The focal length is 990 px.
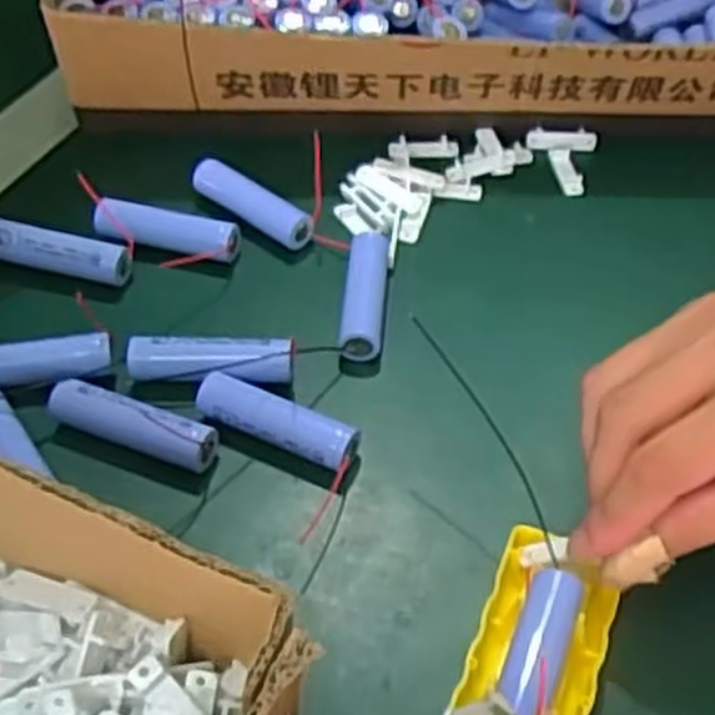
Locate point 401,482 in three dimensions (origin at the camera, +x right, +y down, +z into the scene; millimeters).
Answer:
(18, 49, 388)

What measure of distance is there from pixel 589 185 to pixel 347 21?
14.8cm

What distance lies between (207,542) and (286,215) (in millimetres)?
166

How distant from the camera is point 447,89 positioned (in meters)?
0.501

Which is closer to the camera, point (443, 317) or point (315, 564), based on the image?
point (315, 564)

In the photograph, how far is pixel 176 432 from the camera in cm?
38.4

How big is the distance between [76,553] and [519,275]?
9.96 inches

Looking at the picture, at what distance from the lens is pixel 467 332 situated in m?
0.450

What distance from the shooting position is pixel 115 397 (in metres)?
0.395

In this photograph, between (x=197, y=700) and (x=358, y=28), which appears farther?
(x=358, y=28)

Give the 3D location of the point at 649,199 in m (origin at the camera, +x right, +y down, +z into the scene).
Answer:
(0.152, -0.083, 0.504)

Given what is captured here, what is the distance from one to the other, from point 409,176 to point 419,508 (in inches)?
7.33

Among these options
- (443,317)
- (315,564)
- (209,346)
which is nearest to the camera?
(315,564)

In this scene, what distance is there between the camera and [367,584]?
360 mm

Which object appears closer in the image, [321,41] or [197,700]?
[197,700]

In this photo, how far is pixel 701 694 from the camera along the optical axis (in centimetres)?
32.9

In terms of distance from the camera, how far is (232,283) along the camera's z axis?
0.462 meters

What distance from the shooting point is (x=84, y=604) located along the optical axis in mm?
309

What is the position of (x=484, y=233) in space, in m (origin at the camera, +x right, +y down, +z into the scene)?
(0.063, -0.061, 0.484)

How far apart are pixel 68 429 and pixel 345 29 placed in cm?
23.4

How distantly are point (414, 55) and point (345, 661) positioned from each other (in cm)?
28.9

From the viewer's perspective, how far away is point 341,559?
36.6cm

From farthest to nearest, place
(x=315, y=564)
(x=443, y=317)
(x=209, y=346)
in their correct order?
1. (x=443, y=317)
2. (x=209, y=346)
3. (x=315, y=564)
